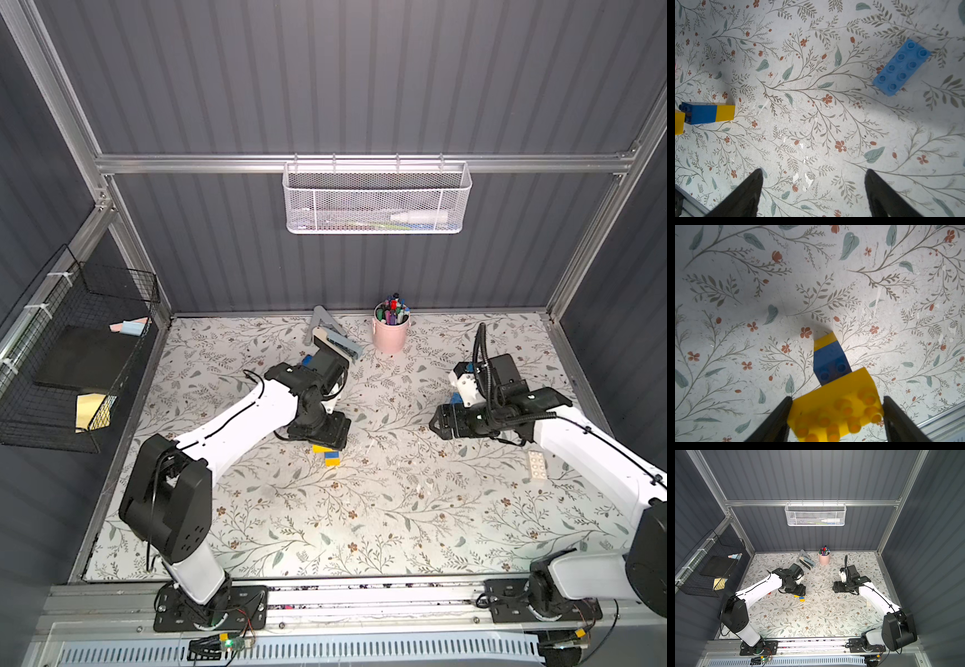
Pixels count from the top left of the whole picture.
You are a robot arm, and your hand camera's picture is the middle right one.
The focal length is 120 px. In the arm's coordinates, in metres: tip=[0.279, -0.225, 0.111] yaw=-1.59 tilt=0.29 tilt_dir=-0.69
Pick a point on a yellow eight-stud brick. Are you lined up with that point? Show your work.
Yellow eight-stud brick: at (837, 409)
Spot straight below the gripper: (836, 402)
Offset right in the picture ≈ -0.001 m
Offset up in the picture ≈ 0.006 m, ignoring height (the point only appears below the landing spot because of the viewpoint)
Picture right, in the arm's axes = (cos(yaw), sin(yaw)) = (cos(-1.59), sin(-1.59)) = (-0.019, -1.000)
Picture up, in the arm's axes = (-sin(yaw), cos(yaw)) = (1.000, -0.019)
Move = offset right × picture right + offset up × picture up = -0.001 × (-0.019, -1.000) + 0.006 × (1.000, -0.019) = (0.006, 0.001) m
New position = tip + move = (0.279, -0.225) + (0.006, 0.001) = (0.285, -0.224) m
Distance to move = √(0.006² + 0.001²) = 0.006 m
Lined up (within 0.02 m)? 0.006 < 0.02, so yes
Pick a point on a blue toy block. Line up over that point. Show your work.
Blue toy block: at (830, 360)
Spot straight below the gripper: (836, 402)
Offset right in the picture ≈ 0.000 m
Offset up in the picture ≈ 0.021 m
Picture right, in the arm's axes = (cos(yaw), sin(yaw)) = (cos(-1.59), sin(-1.59)) = (-0.019, -1.000)
Picture up, in the arm's axes = (-sin(yaw), cos(yaw)) = (1.000, -0.019)
Move = offset right × picture right + offset up × picture up = 0.000 × (-0.019, -1.000) + 0.021 × (1.000, -0.019) = (0.021, 0.000) m
New position = tip + move = (0.279, -0.225) + (0.021, 0.000) = (0.300, -0.225) m
Distance to move = √(0.021² + 0.000²) = 0.021 m
Lined up already (within 0.02 m)? 0.021 ≥ 0.02, so no
